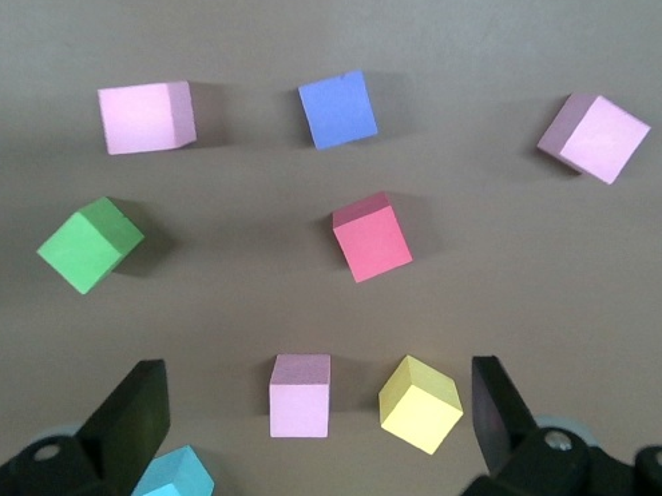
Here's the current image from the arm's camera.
Suppose the picture is spun 180°: on which side of the pink block @ <590, 135> does the pink cube @ <368, 229> land, right or left?
a: right
b: left
Answer:
a
Of the pink block @ <590, 135> and the green block @ <86, 249>, how many sit further right in the photo than the green block @ <86, 249>: none or one?
a: none
b: one
Answer:
b
A person facing the same way as the camera: which side of the pink cube @ <368, 229> is the green block @ <86, 249> on for them, left or right?
a: right
b: left
Answer:
b
